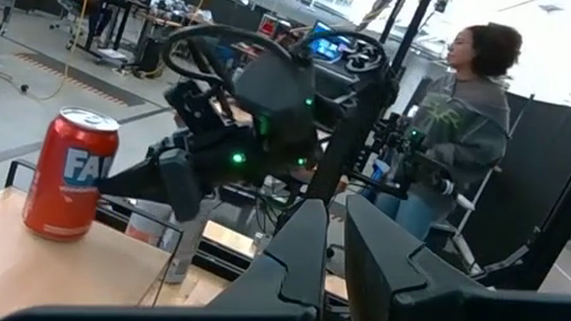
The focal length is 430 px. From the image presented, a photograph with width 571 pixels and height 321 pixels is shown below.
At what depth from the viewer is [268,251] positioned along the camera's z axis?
0.08 meters

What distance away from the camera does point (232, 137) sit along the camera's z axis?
40.4 centimetres

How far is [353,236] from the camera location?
8.3cm

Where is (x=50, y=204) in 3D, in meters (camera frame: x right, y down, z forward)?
(-0.224, 0.042, 0.406)

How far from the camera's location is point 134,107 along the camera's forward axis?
14.000 feet

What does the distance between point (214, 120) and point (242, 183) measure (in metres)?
0.07

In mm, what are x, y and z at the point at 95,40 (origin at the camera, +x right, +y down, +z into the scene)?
(-2381, -1503, 5260)

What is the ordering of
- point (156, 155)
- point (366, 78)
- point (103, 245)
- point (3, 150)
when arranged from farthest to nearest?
point (3, 150) > point (366, 78) > point (103, 245) > point (156, 155)

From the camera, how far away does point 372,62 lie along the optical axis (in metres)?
0.58

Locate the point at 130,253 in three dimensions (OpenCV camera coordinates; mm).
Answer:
(-163, 97, 450)

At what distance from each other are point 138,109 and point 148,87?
3.160 ft

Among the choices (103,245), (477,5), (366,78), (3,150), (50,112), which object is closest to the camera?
(103,245)

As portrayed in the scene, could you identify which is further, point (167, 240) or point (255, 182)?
point (167, 240)

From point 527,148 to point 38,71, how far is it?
4664 mm

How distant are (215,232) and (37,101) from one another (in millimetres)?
3269

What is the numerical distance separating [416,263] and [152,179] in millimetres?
363

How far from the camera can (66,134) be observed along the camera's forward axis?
39.0 cm

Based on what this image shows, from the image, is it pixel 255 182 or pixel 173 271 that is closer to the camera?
pixel 255 182

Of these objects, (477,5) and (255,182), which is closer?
(255,182)

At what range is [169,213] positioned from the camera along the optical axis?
0.66 meters

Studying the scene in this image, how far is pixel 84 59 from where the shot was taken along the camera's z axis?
5130mm

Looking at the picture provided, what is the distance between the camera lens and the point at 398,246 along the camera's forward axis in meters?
0.08

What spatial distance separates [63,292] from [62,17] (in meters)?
5.83
